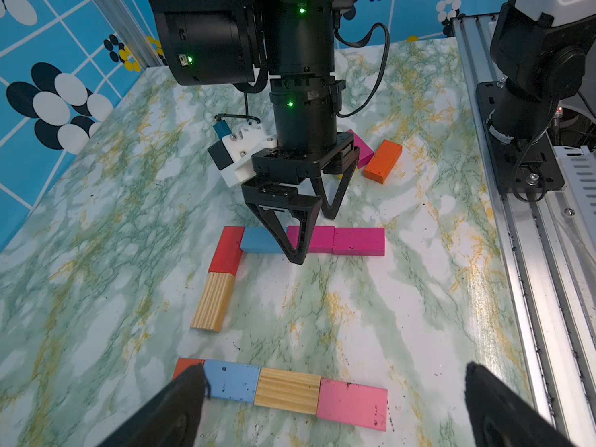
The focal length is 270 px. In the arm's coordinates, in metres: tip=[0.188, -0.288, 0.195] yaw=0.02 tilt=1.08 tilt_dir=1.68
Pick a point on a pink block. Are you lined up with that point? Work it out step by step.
Pink block: at (352, 404)
Going straight down, the gripper lands at: (361, 405)
Offset right in the picture ≈ -0.007 m
Offset up in the picture ≈ 0.000 m
Picture right, in the arm's axes = (cos(yaw), sin(yaw)) = (cos(0.02), sin(0.02)) = (1.000, 0.020)
Picture up, in the arm's axes = (-sin(yaw), cos(yaw)) = (-0.020, 1.000)
Move = offset right × picture right + offset up × picture up = -0.007 × (1.000, 0.020) + 0.000 × (-0.020, 1.000) = (-0.007, 0.000) m
New position = tip + move = (0.188, -0.288) + (-0.007, 0.000) = (0.181, -0.288) m
Length of the move = √((-0.007)² + 0.000²) = 0.007 m
Lined up (within 0.02 m)? 0.007 < 0.02, so yes
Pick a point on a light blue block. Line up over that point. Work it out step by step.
Light blue block: at (232, 379)
Going straight down, the gripper lands at: (361, 405)
Offset right in the picture ≈ -0.122 m
Offset up in the picture ≈ 0.020 m
Picture right, in the arm's axes = (cos(yaw), sin(yaw)) = (cos(0.02), sin(0.02)) = (1.000, 0.020)
Picture up, in the arm's axes = (-sin(yaw), cos(yaw)) = (-0.020, 1.000)
Move = offset right × picture right + offset up × picture up = -0.122 × (1.000, 0.020) + 0.020 × (-0.020, 1.000) = (-0.122, 0.018) m
New position = tip + move = (0.188, -0.288) + (-0.122, 0.018) = (0.066, -0.270) m
Length of the move = √((-0.122)² + 0.018²) = 0.123 m
Already lined up (within 0.02 m)? 0.123 ≥ 0.02, so no
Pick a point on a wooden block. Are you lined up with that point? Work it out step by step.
Wooden block: at (288, 390)
Going straight down, the gripper lands at: (361, 405)
Offset right in the picture ≈ -0.066 m
Offset up in the picture ≈ 0.011 m
Picture right, in the arm's axes = (cos(yaw), sin(yaw)) = (cos(0.02), sin(0.02)) = (1.000, 0.020)
Picture up, in the arm's axes = (-sin(yaw), cos(yaw)) = (-0.020, 1.000)
Move = offset right × picture right + offset up × picture up = -0.066 × (1.000, 0.020) + 0.011 × (-0.020, 1.000) = (-0.066, 0.010) m
New position = tip + move = (0.188, -0.288) + (-0.066, 0.010) = (0.122, -0.278) m
Length of the move = √((-0.066)² + 0.010²) = 0.067 m
Lined up (within 0.02 m)? 0.067 ≥ 0.02, so no
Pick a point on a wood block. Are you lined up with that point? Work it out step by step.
Wood block: at (387, 154)
Going straight down, the gripper lands at: (361, 405)
Offset right in the picture ≈ 0.056 m
Offset up in the picture ≈ 0.275 m
Picture right, in the arm's axes = (cos(yaw), sin(yaw)) = (cos(0.02), sin(0.02)) = (1.000, 0.020)
Picture up, in the arm's axes = (-sin(yaw), cos(yaw)) = (-0.020, 1.000)
Move = offset right × picture right + offset up × picture up = 0.056 × (1.000, 0.020) + 0.275 × (-0.020, 1.000) = (0.051, 0.276) m
New position = tip + move = (0.188, -0.288) + (0.051, 0.276) = (0.239, -0.012) m
Length of the move = √(0.051² + 0.276²) = 0.281 m
Lined up (within 0.02 m)? 0.281 ≥ 0.02, so no
